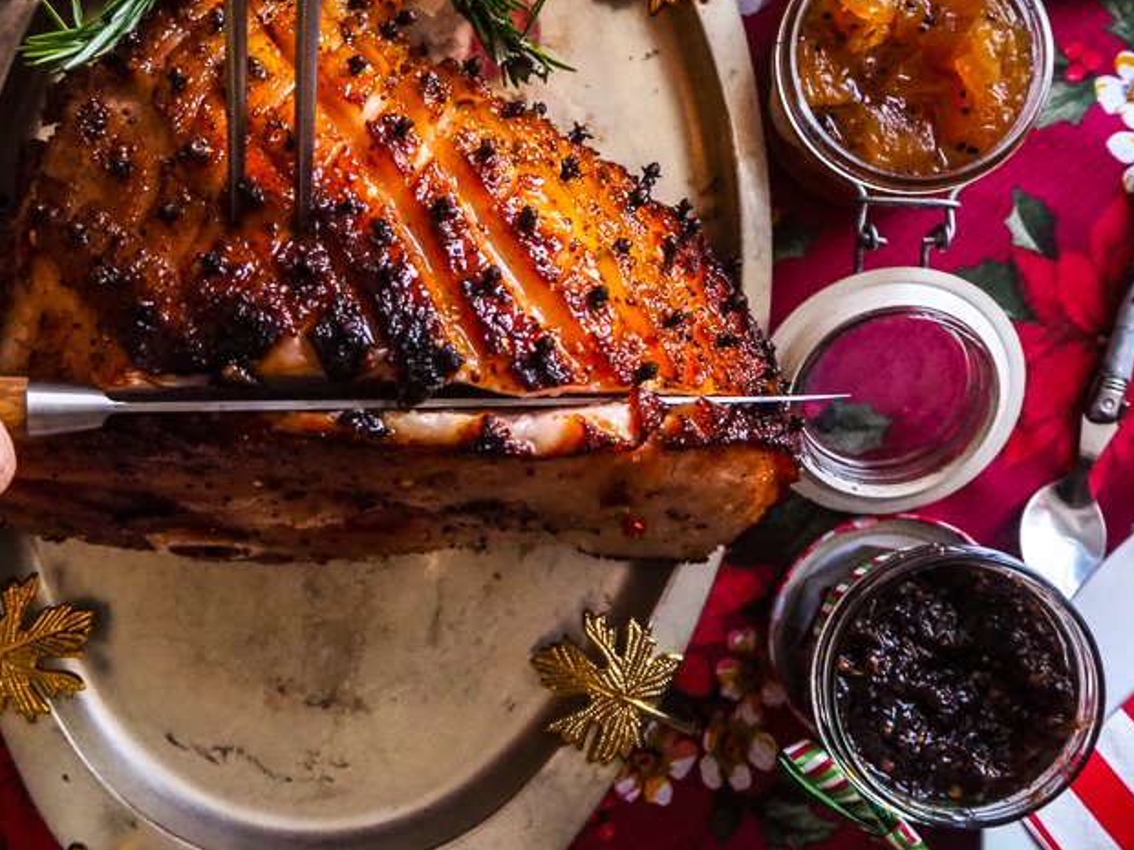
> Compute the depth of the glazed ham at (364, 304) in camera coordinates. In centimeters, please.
56.9 centimeters
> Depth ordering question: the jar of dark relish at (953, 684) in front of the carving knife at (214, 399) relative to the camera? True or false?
False
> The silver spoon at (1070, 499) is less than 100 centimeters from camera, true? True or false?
True
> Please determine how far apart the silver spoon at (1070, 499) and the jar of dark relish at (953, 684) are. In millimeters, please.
96 millimeters
